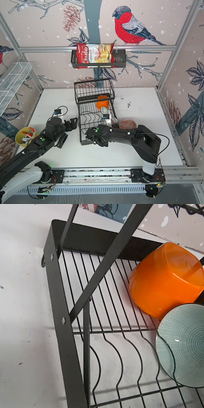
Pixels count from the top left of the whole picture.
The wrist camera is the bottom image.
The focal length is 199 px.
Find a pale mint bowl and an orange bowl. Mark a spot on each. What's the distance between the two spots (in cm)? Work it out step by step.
Pale mint bowl: at (195, 344), depth: about 30.2 cm
Orange bowl: at (166, 281), depth: about 30.4 cm
Offset across the image: about 10.0 cm
Depth offset = 30.4 - 30.2 = 0.2 cm
Distance = sqrt(offset across the image^2 + depth offset^2) = sqrt(10.0^2 + 0.2^2) = 10.0 cm
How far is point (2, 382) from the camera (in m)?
0.231
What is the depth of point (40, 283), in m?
0.318
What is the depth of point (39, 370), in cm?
25.4
